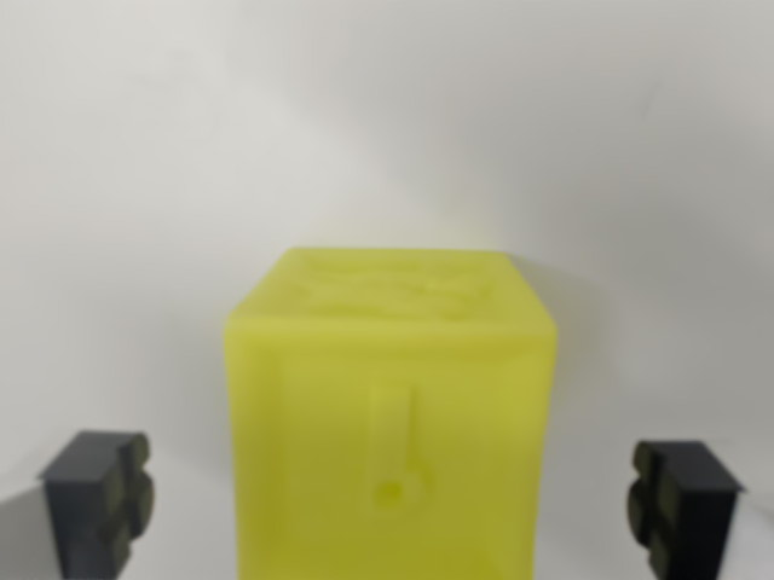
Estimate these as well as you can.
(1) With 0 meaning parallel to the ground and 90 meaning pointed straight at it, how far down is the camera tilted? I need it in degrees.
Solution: 75°
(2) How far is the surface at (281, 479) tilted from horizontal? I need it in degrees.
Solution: 7°
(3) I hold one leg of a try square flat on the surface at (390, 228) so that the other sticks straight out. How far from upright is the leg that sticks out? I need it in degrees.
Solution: 0°
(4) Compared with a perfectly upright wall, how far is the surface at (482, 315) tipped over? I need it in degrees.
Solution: 3°
